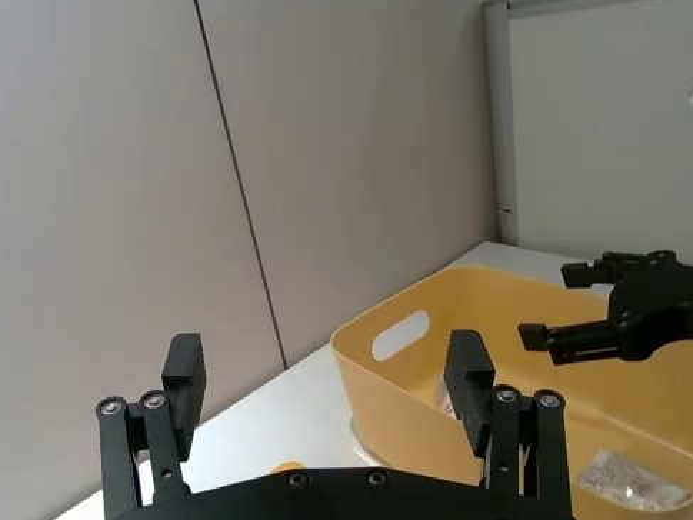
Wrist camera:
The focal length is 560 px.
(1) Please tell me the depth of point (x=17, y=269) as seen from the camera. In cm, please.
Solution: 43.1 cm
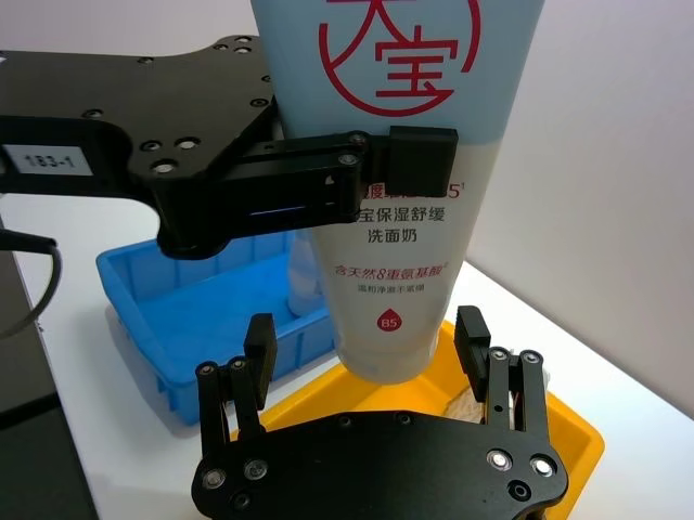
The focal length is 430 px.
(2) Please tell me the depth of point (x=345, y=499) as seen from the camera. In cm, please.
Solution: 8.5 cm
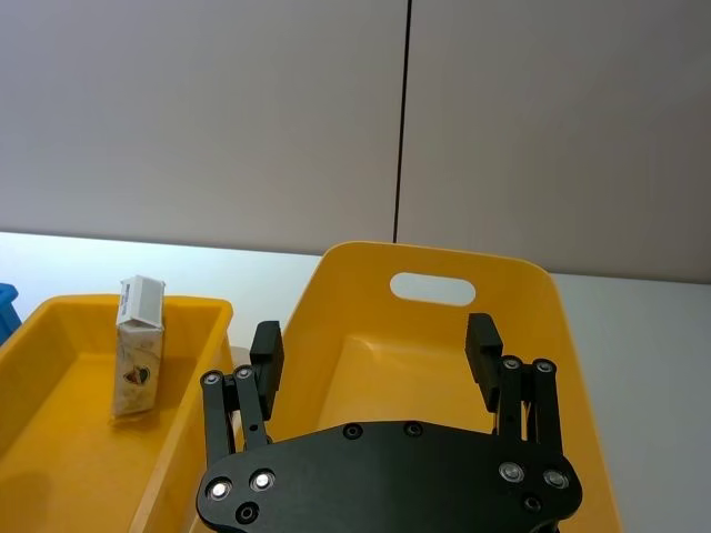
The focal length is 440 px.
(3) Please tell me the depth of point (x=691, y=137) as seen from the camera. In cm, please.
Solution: 43.1 cm
